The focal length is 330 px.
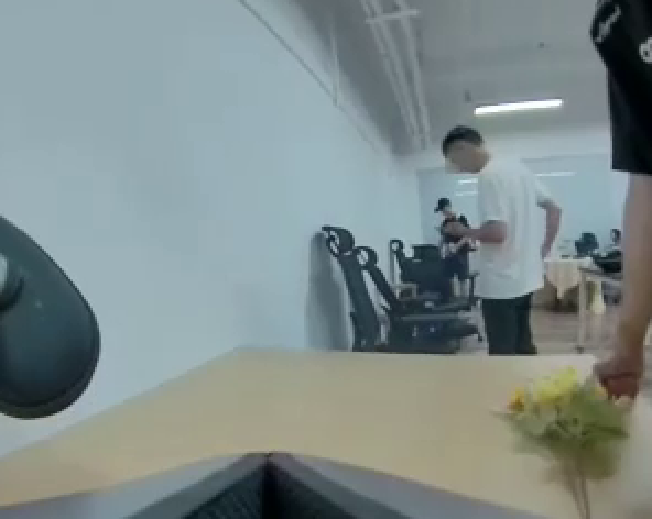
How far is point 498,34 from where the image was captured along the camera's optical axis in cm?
372.9

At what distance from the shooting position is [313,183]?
71.55 inches

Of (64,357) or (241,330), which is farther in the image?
(241,330)

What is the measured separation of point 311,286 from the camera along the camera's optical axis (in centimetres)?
169.2

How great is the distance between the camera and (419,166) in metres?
5.296

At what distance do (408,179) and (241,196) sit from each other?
4.702 m

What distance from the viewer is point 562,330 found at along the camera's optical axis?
3.256 metres

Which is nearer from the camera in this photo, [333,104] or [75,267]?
[75,267]

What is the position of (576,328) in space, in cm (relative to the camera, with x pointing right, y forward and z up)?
(275.4, 325.2, -69.8)

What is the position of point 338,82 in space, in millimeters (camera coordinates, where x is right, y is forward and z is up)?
(121, 2454, 1369)

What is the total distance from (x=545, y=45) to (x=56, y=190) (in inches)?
221.96

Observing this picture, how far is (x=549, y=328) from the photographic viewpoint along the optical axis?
3.409 metres

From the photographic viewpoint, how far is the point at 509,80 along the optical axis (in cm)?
449.0

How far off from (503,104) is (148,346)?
17.313ft

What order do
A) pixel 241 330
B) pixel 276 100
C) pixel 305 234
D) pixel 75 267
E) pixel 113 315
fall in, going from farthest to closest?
pixel 305 234, pixel 276 100, pixel 241 330, pixel 113 315, pixel 75 267

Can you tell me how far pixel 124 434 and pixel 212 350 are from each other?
0.463 metres

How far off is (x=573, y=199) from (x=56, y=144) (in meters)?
5.672

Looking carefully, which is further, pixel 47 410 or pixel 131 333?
pixel 131 333

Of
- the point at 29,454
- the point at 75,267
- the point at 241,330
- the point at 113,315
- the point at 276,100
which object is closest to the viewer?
the point at 29,454

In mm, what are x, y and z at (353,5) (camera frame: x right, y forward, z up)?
(335, 2859, 2455)

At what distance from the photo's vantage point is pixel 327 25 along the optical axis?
7.722 feet

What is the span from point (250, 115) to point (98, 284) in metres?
0.911

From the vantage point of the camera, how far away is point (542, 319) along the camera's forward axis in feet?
12.335
